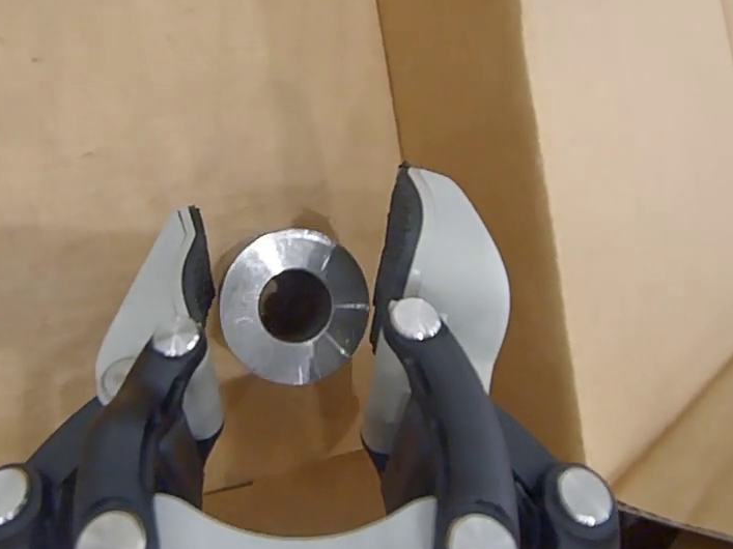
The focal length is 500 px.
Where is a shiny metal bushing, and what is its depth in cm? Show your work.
Location: (338, 309)
Edges: (239, 361), (348, 252)
Apparent span = √((348 − 239)² + (361 − 252)²) = 154 px
Actual span ≈ 3.6 cm
Distance = focal length × actual span ÷ apparent span = 500 × 3.6 ÷ 154 = 11.7 cm
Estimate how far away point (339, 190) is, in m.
0.178
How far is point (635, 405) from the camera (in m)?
0.133
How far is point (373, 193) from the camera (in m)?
0.181
